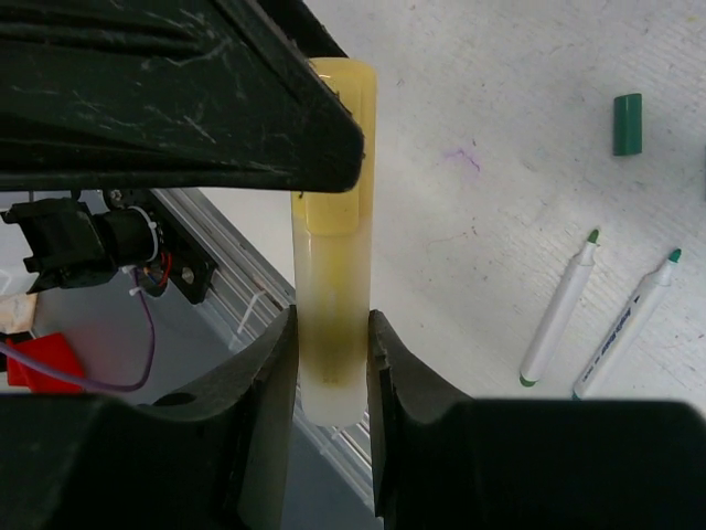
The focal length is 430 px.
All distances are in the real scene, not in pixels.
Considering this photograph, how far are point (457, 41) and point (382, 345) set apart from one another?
9.07 inches

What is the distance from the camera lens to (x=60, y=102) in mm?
70

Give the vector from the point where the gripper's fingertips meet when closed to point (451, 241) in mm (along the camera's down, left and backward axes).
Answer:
(-38, -75, -153)

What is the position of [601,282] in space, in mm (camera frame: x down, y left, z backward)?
(6, -147, -254)

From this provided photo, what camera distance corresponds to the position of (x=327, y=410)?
5.93 inches

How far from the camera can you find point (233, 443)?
6.2 cm

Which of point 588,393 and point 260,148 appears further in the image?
point 588,393

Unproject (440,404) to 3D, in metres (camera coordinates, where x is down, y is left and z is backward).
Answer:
(0.022, -0.015, -0.072)

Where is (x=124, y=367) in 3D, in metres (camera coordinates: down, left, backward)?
(0.151, 0.362, -0.677)

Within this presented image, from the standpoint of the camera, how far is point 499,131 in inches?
10.45

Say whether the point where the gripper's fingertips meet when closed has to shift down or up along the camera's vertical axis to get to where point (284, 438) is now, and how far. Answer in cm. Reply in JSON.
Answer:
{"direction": "down", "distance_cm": 2.6}

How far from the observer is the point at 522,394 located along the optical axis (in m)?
0.30

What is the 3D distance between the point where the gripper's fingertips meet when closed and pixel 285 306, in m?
0.29

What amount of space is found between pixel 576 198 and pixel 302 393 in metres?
0.20

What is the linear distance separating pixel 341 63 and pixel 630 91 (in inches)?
7.57

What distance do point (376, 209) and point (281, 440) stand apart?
0.808ft

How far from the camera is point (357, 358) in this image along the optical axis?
0.14m

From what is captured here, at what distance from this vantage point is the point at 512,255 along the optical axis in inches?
11.07

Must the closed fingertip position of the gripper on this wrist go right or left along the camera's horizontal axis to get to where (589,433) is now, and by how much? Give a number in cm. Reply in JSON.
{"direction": "right", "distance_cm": 2.5}

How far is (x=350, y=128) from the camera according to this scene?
0.08m

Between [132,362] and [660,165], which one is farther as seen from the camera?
[132,362]

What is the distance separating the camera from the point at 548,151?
9.93 inches

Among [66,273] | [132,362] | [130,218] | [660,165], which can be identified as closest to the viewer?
[660,165]

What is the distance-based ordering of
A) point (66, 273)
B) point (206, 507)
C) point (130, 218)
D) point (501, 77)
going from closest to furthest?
1. point (206, 507)
2. point (501, 77)
3. point (66, 273)
4. point (130, 218)

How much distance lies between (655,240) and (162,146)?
25.4 cm
